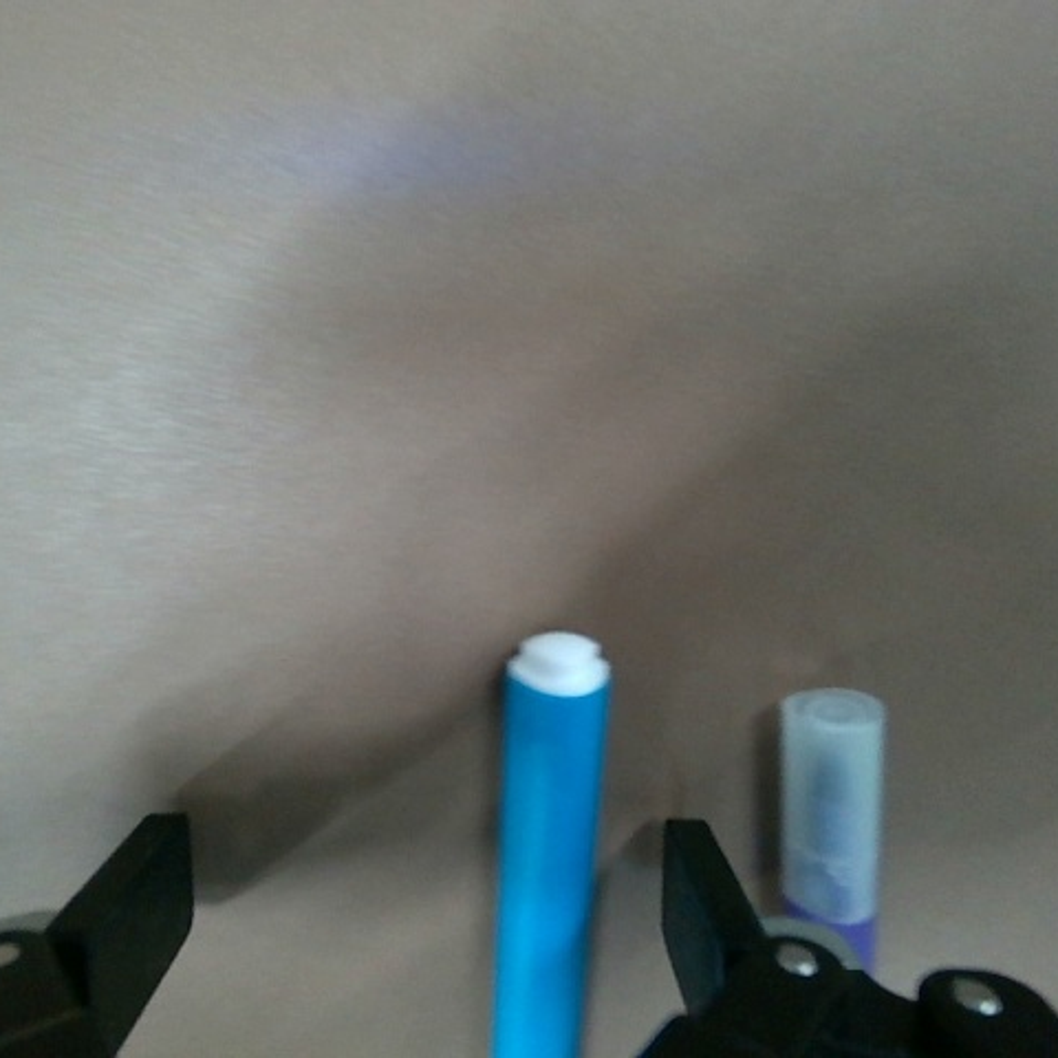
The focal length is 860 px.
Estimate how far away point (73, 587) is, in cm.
14.0
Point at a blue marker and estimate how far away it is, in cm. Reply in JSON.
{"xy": [558, 673], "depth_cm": 13.2}
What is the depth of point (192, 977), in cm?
15.7
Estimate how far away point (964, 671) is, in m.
0.145
